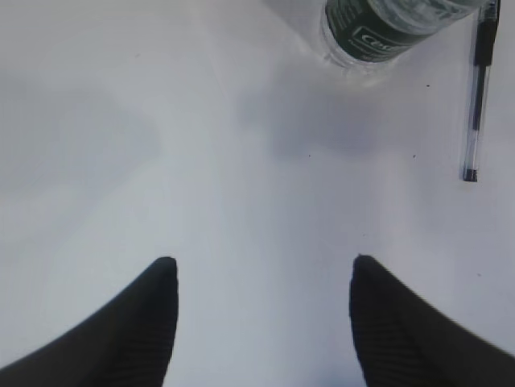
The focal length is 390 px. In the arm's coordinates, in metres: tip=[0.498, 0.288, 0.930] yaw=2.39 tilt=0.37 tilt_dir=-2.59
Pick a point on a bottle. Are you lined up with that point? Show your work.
Bottle: pixel (365, 32)
Going straight down, the gripper lands at: (238, 223)
Error right in the image ~ 0.064 m
Error up in the image ~ 0.110 m
Image right, in the arm's axes = (cos(yaw), sin(yaw)) = (cos(2.39), sin(2.39)) = (-0.731, 0.683)
Image up, in the arm's axes = (-sin(yaw), cos(yaw)) = (-0.683, -0.731)
Move = error right * image right + error up * image up = 0.064 * (-0.731, 0.683) + 0.110 * (-0.683, -0.731) = (-0.122, -0.037) m
New position = tip + move = (0.498, 0.288) + (-0.122, -0.037) = (0.376, 0.251) m
Length of the move = sqrt((-0.122)**2 + (-0.037)**2) = 0.127 m
Lined up (within 0.02 m)? 0.127 >= 0.02, so no
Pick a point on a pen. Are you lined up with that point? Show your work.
Pen: pixel (488, 12)
Going straight down, the gripper lands at: (238, 223)
Error right in the image ~ 0.177 m
Error up in the image ~ 0.152 m
Image right, in the arm's axes = (cos(yaw), sin(yaw)) = (cos(2.39), sin(2.39)) = (-0.731, 0.683)
Image up, in the arm's axes = (-sin(yaw), cos(yaw)) = (-0.683, -0.731)
Move = error right * image right + error up * image up = 0.177 * (-0.731, 0.683) + 0.152 * (-0.683, -0.731) = (-0.233, 0.010) m
New position = tip + move = (0.498, 0.288) + (-0.233, 0.010) = (0.265, 0.298) m
Length of the move = sqrt((-0.233)**2 + 0.010**2) = 0.233 m
Lined up (within 0.02 m)? 0.233 >= 0.02, so no
